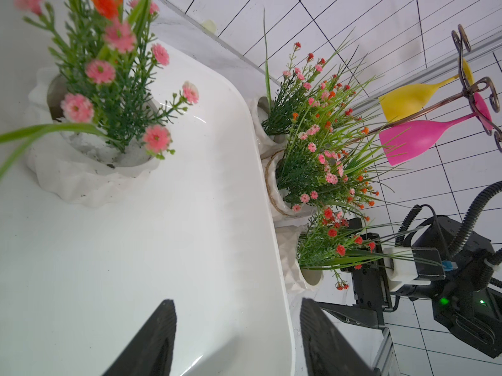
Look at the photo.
Q1. Teleop check — nudging the hand 13 cm forward, would it still be short of the white flower pot @ (86, 182)? Reply YES or NO.
A1. NO

Q2. Could you work out how far sideways the hand has to go to line up with the potted gypsophila @ (109, 59)?
A2. Left 5.1 cm

Q3. Is the tool tip left of the white flower pot @ (86, 182)? Reply YES or NO.
A3. NO

Q4. Am I supposed to move up or down in my camera frame to point at the white flower pot @ (86, 182)?
A4. Up

Q5. Robot, how far forward along the gripper's pointing direction is the potted gypsophila @ (109, 59) from your fingertips?
A5. 3.7 cm

